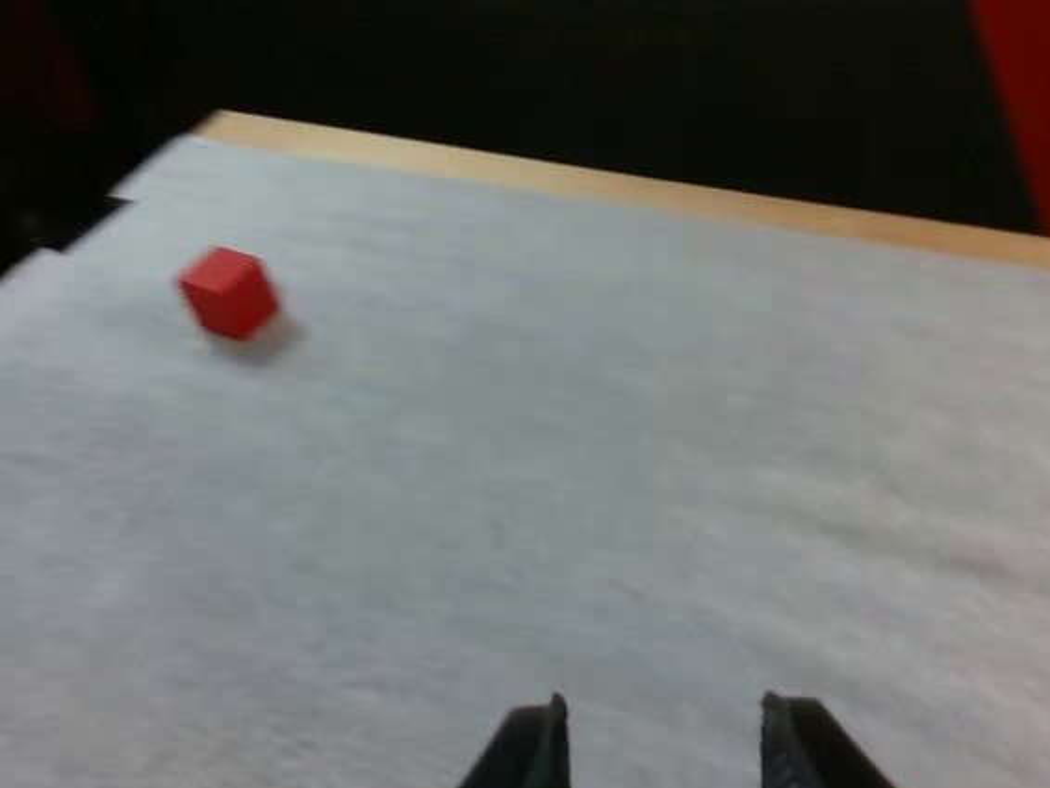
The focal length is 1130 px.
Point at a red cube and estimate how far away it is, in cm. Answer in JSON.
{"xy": [232, 290], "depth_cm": 70.7}
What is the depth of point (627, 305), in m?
0.684
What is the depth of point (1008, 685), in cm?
47.0
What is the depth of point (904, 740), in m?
0.460
